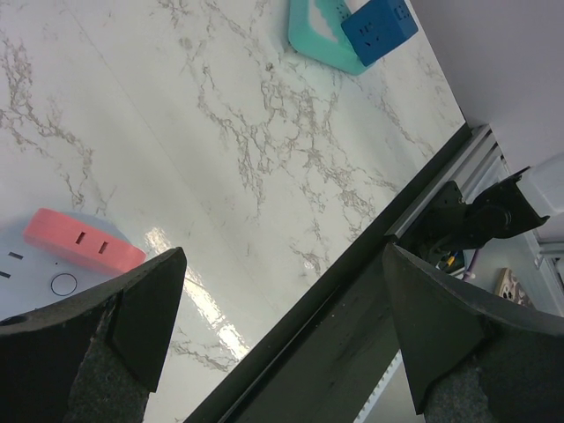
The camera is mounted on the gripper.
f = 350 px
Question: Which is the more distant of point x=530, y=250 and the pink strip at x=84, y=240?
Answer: point x=530, y=250

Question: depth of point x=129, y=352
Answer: approx. 3.8in

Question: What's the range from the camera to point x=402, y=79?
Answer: approx. 21.1in

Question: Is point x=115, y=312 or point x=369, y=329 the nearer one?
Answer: point x=115, y=312

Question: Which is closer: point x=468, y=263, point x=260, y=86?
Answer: point x=260, y=86

